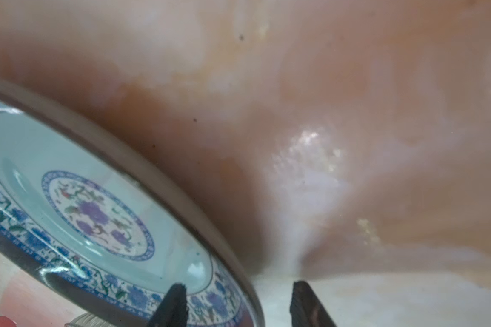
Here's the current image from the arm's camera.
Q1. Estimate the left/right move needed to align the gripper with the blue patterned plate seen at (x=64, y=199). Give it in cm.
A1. left 7.2

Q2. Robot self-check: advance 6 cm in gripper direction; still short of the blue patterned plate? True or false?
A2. False.

